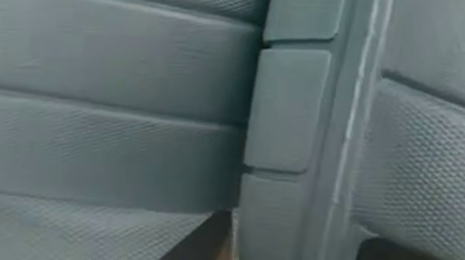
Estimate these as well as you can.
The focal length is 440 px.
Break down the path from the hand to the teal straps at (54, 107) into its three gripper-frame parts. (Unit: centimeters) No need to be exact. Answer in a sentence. Expressed in the hand's own frame, the displacement to the teal straps at (54, 107) is 6 cm to the left, 3 cm up and 1 cm forward.
